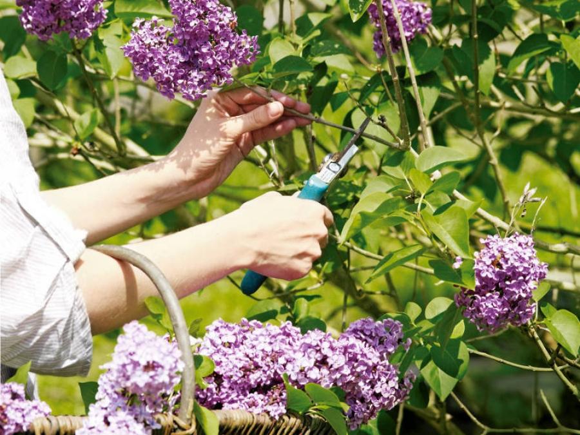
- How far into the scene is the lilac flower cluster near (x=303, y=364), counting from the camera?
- 1.192 m
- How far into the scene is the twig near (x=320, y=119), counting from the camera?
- 1.311 m
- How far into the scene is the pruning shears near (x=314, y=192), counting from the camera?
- 1.292 m
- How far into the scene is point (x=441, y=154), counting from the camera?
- 1.259 m
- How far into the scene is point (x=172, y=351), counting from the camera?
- 1.051 m
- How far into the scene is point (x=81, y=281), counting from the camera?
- 1.140 m
